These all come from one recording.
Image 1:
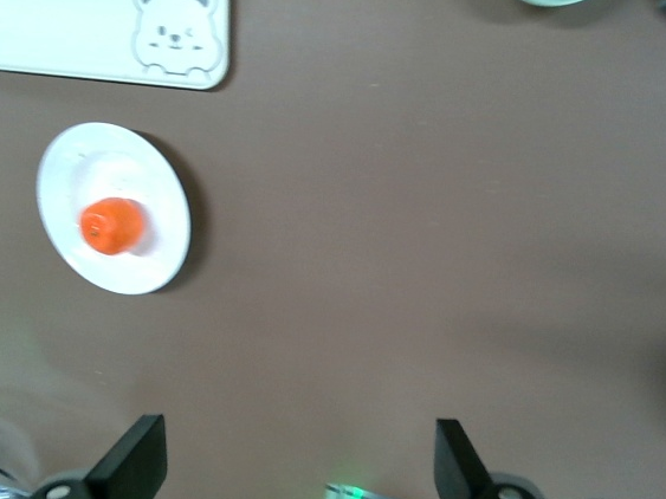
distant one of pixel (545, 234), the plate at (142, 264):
plate at (142, 264)
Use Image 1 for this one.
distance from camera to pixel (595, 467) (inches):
21.9
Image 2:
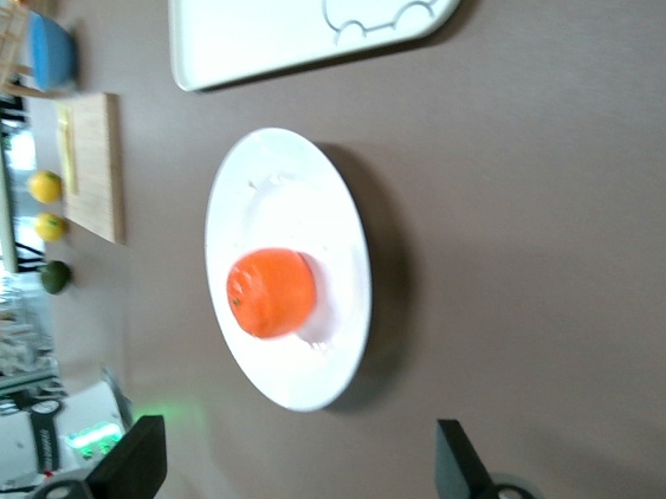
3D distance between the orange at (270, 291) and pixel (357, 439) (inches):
5.4
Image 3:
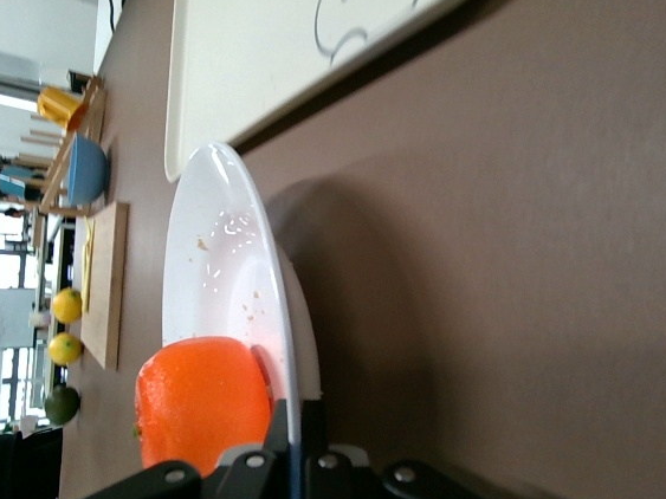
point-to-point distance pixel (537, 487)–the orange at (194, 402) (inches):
5.6
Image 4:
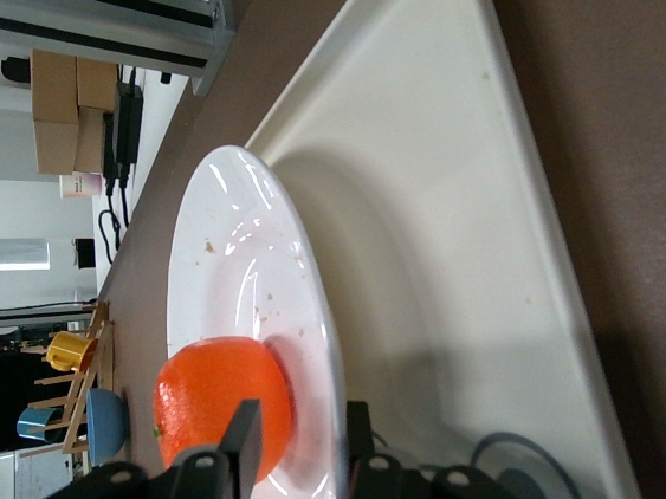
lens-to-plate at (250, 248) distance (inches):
10.2
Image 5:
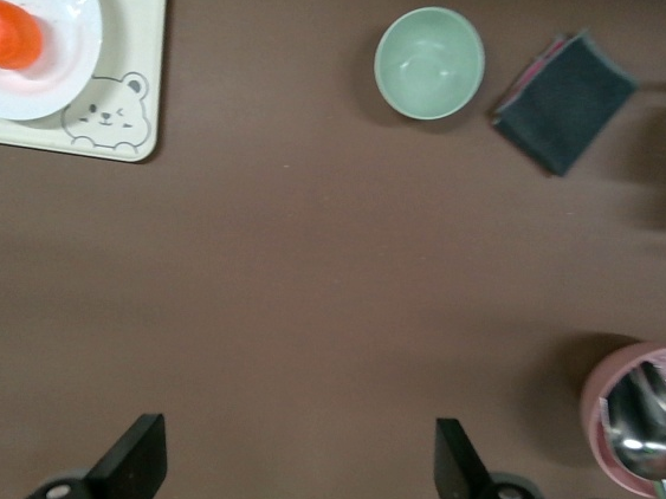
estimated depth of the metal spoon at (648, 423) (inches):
21.9
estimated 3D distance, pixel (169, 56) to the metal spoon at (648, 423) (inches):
29.8
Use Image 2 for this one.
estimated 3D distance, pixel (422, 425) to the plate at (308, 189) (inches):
7.7
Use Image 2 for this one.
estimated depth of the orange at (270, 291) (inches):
13.7
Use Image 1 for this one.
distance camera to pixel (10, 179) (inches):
26.1
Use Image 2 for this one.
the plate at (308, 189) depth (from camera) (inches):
14.4
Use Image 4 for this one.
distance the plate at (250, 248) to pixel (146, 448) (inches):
20.6
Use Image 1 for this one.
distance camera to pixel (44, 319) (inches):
28.6
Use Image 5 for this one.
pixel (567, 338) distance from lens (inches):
24.4
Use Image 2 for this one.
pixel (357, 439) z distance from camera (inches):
14.2
